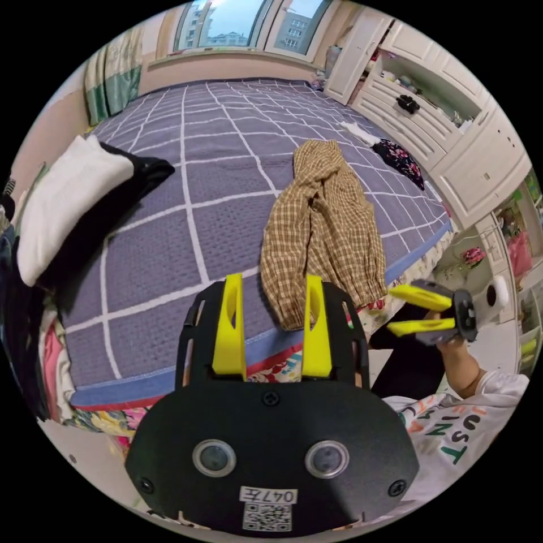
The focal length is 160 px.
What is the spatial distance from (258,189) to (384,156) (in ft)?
2.750

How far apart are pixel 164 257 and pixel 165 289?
0.050 metres

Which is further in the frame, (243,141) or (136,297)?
(243,141)

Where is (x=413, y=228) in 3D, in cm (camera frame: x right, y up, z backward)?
(50.8, 17.1, -43.1)

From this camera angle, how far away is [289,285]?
20.2cm

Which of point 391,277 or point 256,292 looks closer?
point 256,292

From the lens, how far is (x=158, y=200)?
235mm

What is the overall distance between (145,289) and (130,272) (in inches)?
1.70

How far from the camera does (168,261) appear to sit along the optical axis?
0.204 m

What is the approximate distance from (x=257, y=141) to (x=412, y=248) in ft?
1.884

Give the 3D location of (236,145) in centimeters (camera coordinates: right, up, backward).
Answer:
(-10.3, 35.5, -34.2)

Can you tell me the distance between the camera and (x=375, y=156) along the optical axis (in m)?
0.575

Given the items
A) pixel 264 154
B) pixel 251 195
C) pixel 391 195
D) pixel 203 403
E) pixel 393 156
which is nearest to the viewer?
pixel 203 403

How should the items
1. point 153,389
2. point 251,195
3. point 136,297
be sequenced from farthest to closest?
point 251,195, point 136,297, point 153,389

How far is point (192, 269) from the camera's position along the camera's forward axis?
209 mm

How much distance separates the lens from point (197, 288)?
0.202 metres

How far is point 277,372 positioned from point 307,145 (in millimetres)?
540

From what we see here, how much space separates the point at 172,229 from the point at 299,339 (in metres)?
0.260

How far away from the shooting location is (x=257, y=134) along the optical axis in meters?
0.388

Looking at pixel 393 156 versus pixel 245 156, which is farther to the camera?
pixel 393 156

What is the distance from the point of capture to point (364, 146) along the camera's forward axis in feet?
1.907

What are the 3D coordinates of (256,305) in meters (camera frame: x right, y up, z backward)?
(-0.024, -0.041, -0.218)

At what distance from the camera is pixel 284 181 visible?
12.81 inches
